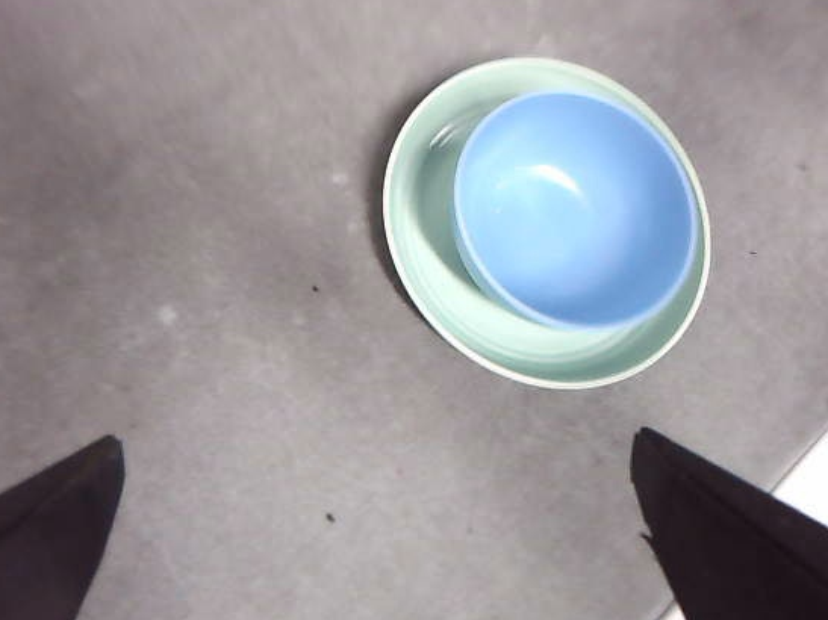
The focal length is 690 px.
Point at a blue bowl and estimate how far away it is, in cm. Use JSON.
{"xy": [575, 209], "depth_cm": 42.7}
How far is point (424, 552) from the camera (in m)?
0.36
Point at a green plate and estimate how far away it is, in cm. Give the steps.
Pixel: (423, 212)
Opposite edges: (423, 100), (670, 347)
Size in the image = sqrt((670 - 423)^2 + (347 - 100)^2) = 349 px
Physical size ≈ 20.1 cm
Distance from the camera = focal length * physical size / size in the image = 690 * 20.1 / 349 = 39.7 cm
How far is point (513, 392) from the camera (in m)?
0.40
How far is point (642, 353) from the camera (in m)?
0.40
